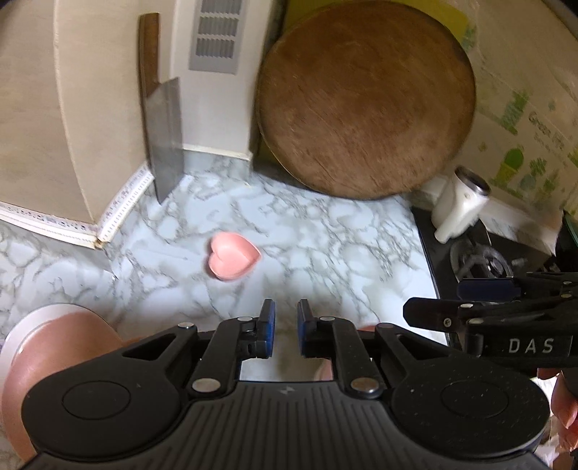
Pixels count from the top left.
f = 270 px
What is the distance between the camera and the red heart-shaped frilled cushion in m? no red heart-shaped frilled cushion in this image
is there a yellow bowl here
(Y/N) N
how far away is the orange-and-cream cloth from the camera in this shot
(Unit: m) not visible
